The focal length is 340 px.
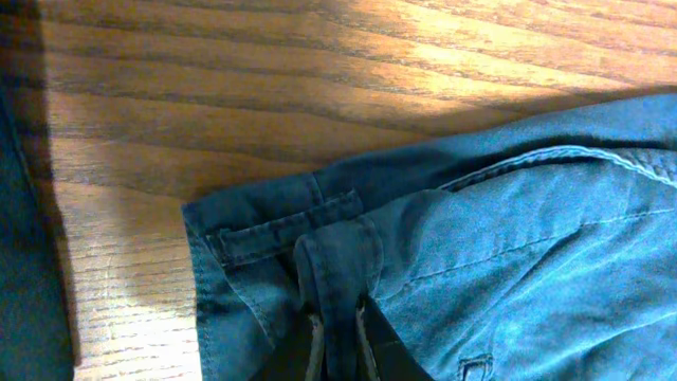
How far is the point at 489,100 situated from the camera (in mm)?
138

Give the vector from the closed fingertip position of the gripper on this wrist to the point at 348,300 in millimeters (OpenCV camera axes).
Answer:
(3, -4, 0)

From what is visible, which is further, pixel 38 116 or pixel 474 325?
pixel 474 325

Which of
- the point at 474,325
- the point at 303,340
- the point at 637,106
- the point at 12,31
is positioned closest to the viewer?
the point at 303,340

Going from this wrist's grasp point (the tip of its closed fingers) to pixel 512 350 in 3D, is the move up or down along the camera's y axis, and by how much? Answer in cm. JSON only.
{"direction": "down", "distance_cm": 3.1}

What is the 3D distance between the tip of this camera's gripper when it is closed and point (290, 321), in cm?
2.2

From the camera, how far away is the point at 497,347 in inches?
5.35

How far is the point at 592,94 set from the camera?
0.153 metres

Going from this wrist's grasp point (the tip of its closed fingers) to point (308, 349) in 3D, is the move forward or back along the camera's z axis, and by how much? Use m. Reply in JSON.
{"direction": "back", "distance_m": 0.032}

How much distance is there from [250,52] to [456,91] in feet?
0.256

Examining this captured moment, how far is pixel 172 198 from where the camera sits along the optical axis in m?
0.110

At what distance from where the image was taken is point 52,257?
0.102 meters

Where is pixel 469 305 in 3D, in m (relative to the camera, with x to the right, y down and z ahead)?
(0.046, 0.041, 0.124)

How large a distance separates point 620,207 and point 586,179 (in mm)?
21

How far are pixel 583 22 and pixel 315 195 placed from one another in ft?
0.454

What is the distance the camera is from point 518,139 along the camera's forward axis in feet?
0.449

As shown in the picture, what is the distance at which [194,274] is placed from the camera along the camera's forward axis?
0.371ft

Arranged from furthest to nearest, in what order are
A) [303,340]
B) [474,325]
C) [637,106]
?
[637,106], [474,325], [303,340]

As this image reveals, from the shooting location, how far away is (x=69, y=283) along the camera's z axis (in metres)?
0.105

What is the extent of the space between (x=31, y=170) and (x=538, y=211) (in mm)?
166

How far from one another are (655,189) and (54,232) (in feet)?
0.733

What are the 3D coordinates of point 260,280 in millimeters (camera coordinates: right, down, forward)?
(-25, 28, 107)

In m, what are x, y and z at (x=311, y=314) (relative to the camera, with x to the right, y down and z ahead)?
(-0.007, 0.028, 0.079)

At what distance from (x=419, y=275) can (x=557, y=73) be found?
4.27 inches

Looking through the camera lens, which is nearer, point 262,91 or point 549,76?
point 262,91

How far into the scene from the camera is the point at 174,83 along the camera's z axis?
0.105 m

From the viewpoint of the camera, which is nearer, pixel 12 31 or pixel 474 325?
pixel 12 31
